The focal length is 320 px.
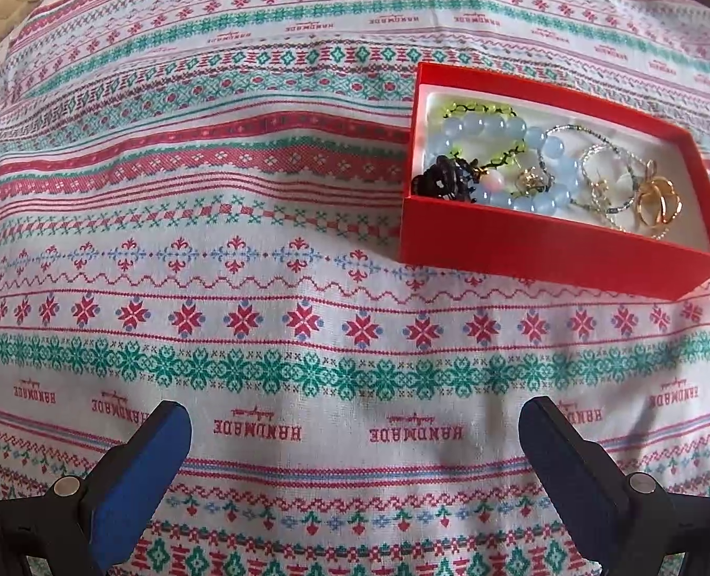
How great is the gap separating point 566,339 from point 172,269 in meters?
0.215

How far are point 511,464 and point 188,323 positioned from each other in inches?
6.82

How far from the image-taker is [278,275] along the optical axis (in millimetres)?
190

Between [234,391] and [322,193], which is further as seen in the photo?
[322,193]

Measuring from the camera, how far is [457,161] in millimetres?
179

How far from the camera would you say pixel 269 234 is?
197 mm

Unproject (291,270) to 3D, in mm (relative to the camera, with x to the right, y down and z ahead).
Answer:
(-32, -9, 191)

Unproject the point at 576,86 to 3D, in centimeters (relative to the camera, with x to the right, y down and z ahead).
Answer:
(18.4, -16.8, 24.6)

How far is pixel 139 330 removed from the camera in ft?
0.574

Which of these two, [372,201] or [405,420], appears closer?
[405,420]

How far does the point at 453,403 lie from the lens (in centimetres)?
17.1

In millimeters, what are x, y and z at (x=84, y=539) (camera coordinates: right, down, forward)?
(-54, 50, 48)

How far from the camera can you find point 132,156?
222mm

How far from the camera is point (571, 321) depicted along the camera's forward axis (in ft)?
0.608

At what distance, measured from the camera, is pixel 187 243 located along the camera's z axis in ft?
0.631

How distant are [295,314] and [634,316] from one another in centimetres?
19.4

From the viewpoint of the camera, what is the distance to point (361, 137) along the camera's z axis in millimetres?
234

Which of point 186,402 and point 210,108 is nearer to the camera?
point 186,402

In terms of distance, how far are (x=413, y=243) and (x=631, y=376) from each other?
0.146 meters

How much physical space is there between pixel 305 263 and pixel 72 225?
0.542ft

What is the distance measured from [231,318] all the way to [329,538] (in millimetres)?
115
